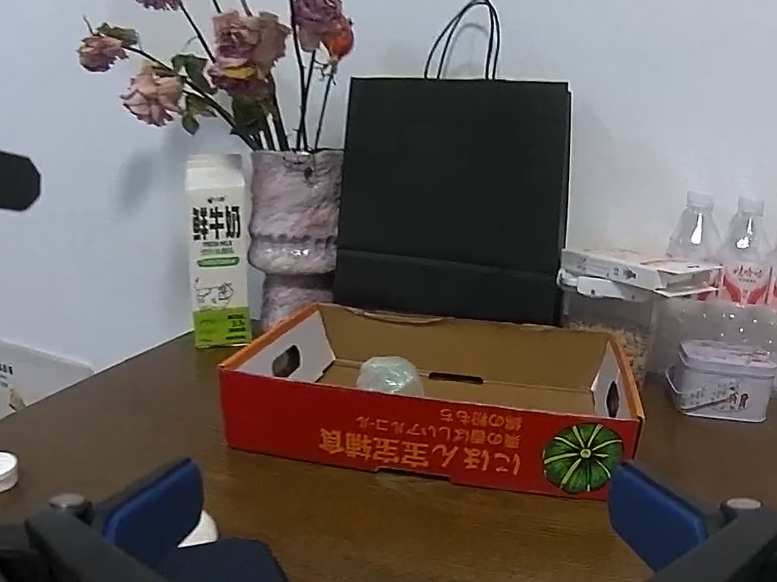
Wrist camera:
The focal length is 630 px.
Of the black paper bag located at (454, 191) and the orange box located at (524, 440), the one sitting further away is the black paper bag.
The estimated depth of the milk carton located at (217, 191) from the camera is 71.6 centimetres.
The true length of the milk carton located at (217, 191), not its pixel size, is 24.0 centimetres.
